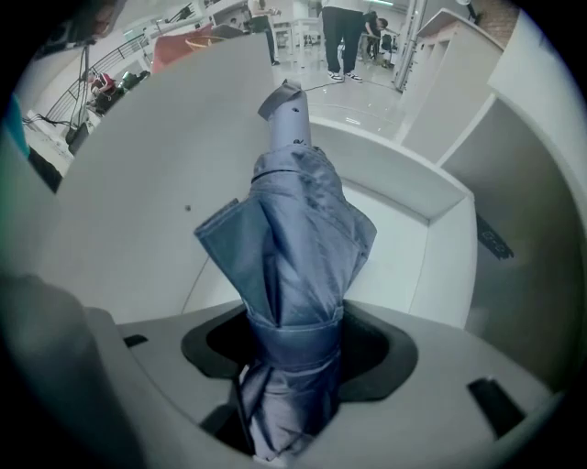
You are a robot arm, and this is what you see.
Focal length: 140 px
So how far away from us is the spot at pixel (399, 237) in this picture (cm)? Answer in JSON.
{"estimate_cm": 49.3}
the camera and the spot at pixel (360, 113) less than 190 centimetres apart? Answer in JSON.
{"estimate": true}
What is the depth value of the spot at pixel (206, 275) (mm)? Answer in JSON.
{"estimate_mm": 507}
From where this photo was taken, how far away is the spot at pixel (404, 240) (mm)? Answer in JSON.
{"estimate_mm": 487}
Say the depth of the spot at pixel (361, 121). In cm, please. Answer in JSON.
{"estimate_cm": 78.2}
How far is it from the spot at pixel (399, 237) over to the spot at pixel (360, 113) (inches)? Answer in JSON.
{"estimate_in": 39.9}
